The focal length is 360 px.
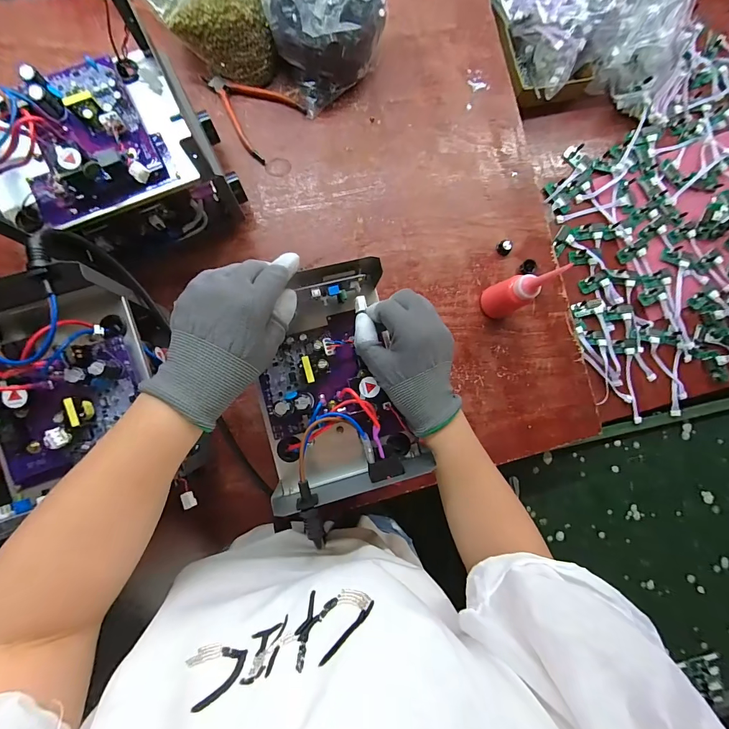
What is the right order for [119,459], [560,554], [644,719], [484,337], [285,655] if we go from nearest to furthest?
[644,719]
[285,655]
[119,459]
[484,337]
[560,554]

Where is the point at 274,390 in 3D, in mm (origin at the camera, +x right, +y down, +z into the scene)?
(-92, 27, 367)

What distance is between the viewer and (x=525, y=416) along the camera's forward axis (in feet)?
1.77

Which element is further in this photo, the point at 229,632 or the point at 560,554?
the point at 560,554

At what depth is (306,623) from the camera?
237 millimetres

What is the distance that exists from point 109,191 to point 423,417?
0.40 meters

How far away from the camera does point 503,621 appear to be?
25.0cm

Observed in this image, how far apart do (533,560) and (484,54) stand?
69.6 cm

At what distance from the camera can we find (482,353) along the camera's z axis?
53.8 centimetres

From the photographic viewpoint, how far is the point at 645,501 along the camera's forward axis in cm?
65.4

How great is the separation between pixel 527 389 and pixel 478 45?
0.54m

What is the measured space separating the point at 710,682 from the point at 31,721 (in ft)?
3.25

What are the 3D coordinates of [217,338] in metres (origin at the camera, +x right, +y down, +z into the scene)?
(-0.108, -0.019, 0.264)

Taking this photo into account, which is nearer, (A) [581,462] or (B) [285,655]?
(B) [285,655]

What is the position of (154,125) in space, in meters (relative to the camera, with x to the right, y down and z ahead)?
(-0.229, -0.261, 0.392)

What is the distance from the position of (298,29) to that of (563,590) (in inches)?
25.57

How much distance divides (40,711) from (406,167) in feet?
2.09

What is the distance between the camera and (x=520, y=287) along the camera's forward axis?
1.479 ft

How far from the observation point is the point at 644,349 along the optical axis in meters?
0.63

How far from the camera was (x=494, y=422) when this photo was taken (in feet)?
1.76

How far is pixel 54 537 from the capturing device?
0.765 feet

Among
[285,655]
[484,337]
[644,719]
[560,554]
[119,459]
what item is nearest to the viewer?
[644,719]

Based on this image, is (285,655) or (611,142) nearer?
(285,655)
